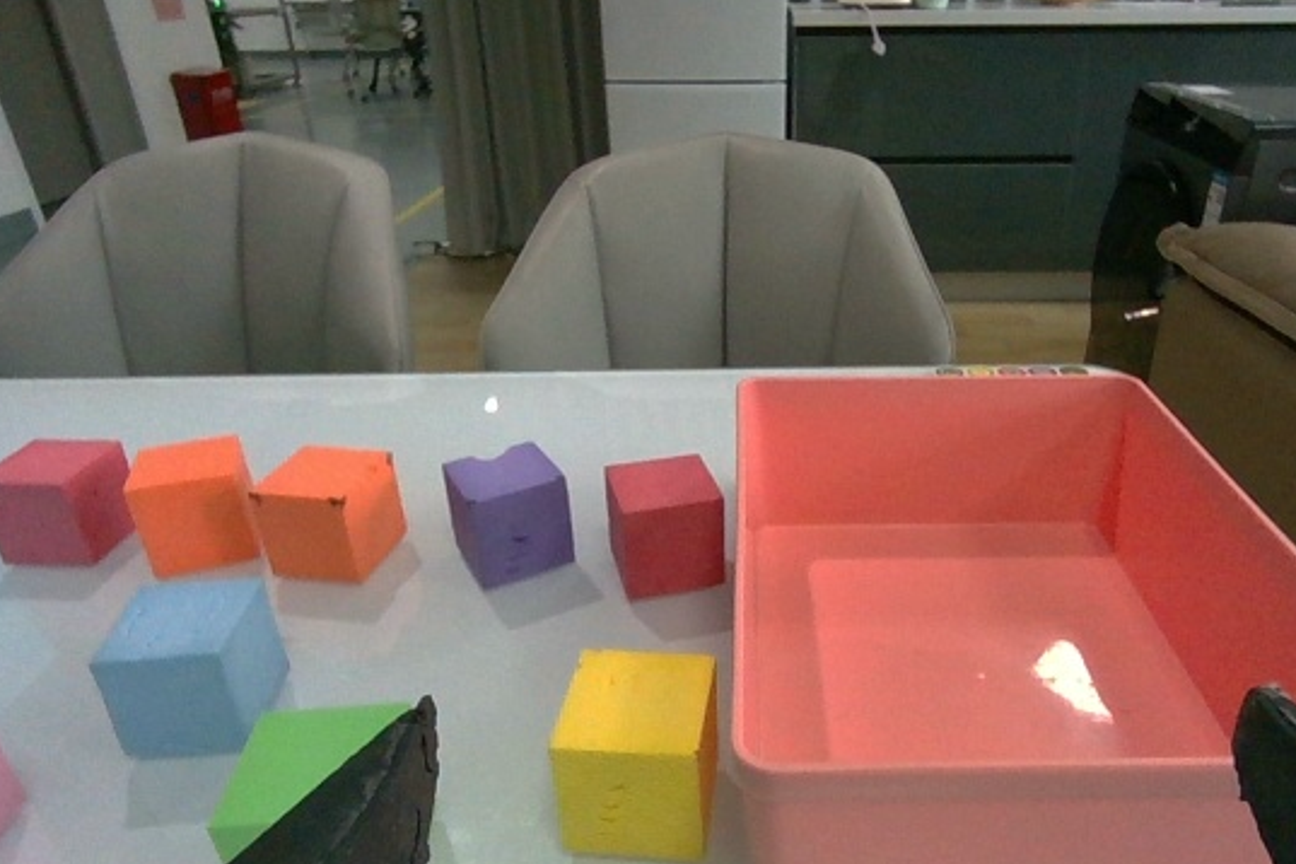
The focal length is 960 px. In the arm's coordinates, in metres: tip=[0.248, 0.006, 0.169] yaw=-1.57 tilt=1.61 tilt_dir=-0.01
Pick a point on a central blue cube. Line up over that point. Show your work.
Central blue cube: pixel (189, 662)
Where the gripper would land: below the image
Offset right in the image ≈ -0.255 m
Offset up in the image ≈ 0.274 m
Image right, in the arm's axes = (cos(yaw), sin(yaw)) = (cos(-1.57), sin(-1.57)) = (0.001, -1.000)
Image up, in the arm's axes = (-sin(yaw), cos(yaw)) = (1.000, 0.001)
Move = offset right × image right + offset up × image up = -0.255 × (0.001, -1.000) + 0.274 × (1.000, 0.001) = (0.274, 0.255) m
Goal = tip + move = (0.248, 0.006) + (0.274, 0.255) = (0.522, 0.261) m
Length of the move = √(0.274² + 0.255²) = 0.374 m
Lined up before moving (within 0.02 m)? 0.374 ≥ 0.02, so no
